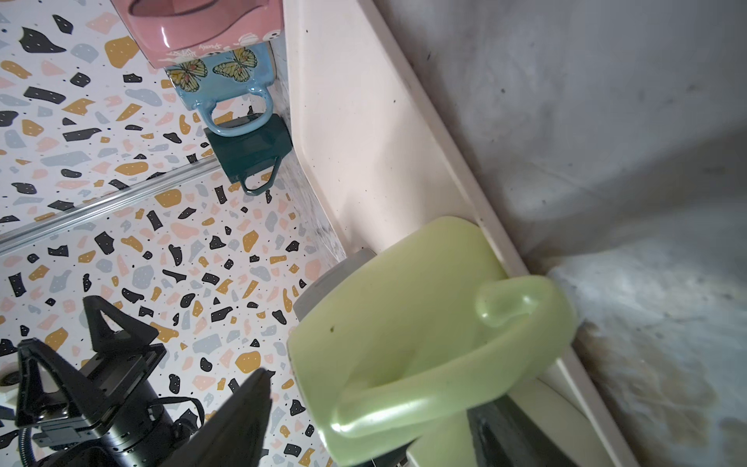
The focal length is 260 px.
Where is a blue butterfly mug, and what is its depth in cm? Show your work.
Pixel: (216, 78)
Edges: (185, 105), (271, 83)
Size in pixels = √((271 - 185)² + (105 - 83)²) = 89 px
Actual size ≈ 10.3 cm
Distance from the camera = focal length × actual size / size in pixels = 260 × 10.3 / 89 = 30.1 cm
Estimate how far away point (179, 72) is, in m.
0.28
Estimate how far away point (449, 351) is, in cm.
9.8
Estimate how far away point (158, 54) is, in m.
0.20
